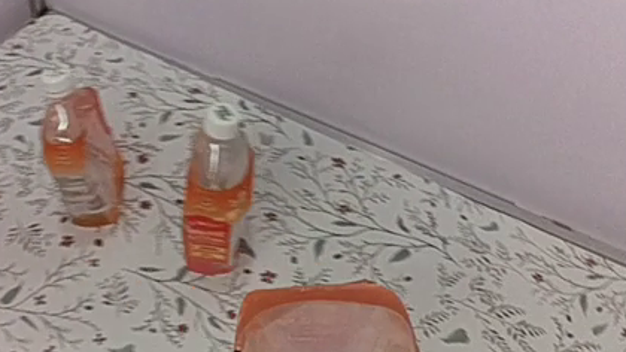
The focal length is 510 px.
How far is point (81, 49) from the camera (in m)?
0.77
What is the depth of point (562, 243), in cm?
61.3
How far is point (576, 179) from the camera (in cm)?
59.8
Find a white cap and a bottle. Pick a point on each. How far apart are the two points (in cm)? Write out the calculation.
White cap: at (219, 126), depth ≈ 41.8 cm
Bottle: at (222, 155), depth ≈ 43.7 cm
Difference across the image ≈ 2.6 cm
Depth difference = 43.7 - 41.8 = 1.9 cm
Straight-line distance = √(difference across the image² + depth difference²) = √(2.6² + 1.9²) = 3.2 cm
